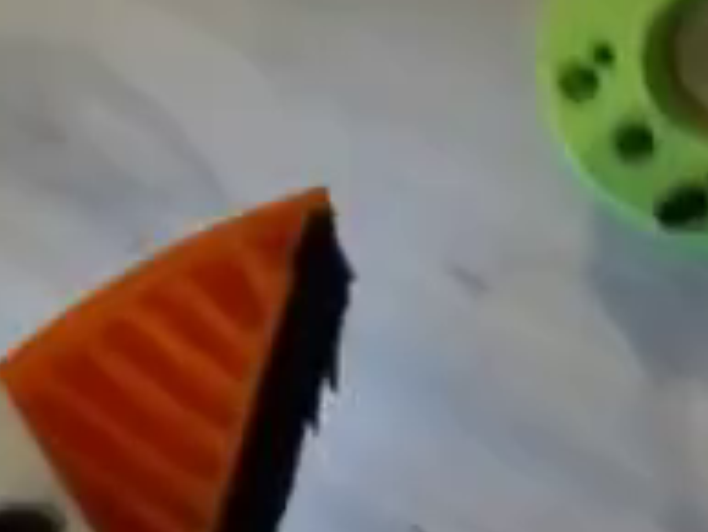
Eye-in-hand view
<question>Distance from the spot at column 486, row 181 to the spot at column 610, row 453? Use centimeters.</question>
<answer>approximately 7.5 cm</answer>
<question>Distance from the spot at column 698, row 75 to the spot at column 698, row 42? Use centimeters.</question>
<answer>approximately 0.8 cm</answer>
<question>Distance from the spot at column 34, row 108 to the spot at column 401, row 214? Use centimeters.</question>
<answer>approximately 11.7 cm</answer>
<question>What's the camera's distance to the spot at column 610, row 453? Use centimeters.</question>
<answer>approximately 33.3 cm</answer>
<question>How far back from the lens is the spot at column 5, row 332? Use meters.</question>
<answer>approximately 0.417 m</answer>
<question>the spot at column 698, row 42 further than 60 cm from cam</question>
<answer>nope</answer>
